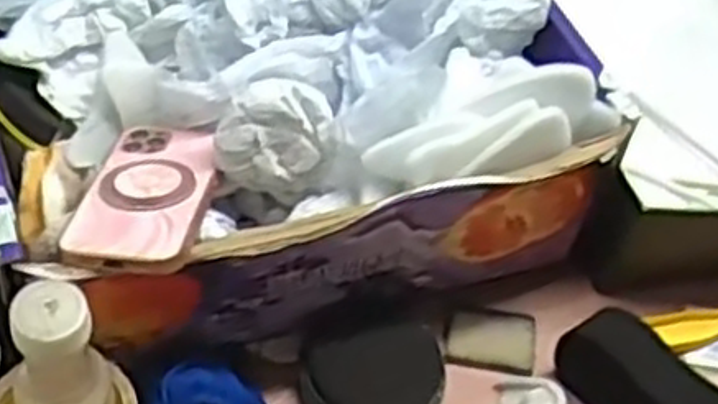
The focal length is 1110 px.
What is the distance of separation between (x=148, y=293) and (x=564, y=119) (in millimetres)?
271

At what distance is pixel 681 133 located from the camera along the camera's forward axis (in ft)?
2.894

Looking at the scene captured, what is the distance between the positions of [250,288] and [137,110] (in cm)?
14.1

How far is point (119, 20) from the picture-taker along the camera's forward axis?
28.01 inches

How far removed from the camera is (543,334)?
78.1 cm

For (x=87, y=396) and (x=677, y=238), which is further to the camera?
(x=677, y=238)

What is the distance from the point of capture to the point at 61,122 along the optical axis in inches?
27.49

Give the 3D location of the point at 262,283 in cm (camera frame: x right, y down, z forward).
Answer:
(-6.1, 5.1, 69.3)

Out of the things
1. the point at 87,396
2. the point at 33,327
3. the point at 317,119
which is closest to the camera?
the point at 33,327

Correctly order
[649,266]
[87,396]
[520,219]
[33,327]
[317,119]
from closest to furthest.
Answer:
[33,327] → [87,396] → [317,119] → [520,219] → [649,266]

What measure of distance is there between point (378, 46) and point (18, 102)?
0.232 metres

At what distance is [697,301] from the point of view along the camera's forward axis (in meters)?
0.856

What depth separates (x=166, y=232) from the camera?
616 mm

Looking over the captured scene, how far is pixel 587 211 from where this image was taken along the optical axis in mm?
770

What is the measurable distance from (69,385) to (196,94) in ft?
0.690

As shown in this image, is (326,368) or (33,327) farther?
(326,368)

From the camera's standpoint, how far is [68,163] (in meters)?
0.701

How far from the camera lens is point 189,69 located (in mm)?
705

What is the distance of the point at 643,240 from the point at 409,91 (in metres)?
0.265

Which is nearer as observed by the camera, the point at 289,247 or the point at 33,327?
the point at 33,327

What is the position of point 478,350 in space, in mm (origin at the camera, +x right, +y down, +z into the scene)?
(80, 101, 773)

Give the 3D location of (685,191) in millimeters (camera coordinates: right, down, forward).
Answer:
(236, -8, 854)

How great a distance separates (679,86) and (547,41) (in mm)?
175
